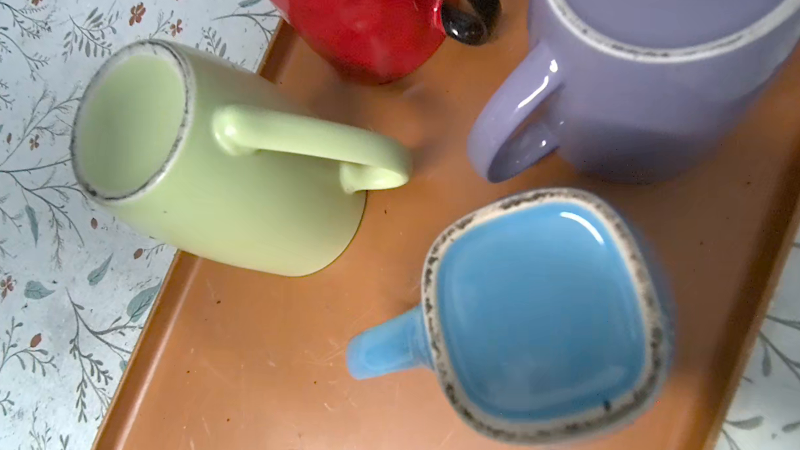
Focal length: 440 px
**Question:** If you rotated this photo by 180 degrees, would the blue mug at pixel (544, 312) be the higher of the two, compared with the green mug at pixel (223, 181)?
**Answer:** Yes

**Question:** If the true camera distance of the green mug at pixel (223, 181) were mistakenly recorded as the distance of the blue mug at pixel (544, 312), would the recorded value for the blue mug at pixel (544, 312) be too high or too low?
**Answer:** Too high

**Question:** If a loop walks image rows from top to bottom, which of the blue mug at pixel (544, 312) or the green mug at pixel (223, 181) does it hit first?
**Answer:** The green mug

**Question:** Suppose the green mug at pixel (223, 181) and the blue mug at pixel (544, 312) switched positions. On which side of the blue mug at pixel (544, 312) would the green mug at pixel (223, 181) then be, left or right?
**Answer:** Right

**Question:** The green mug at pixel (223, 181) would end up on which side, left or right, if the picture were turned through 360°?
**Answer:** Left

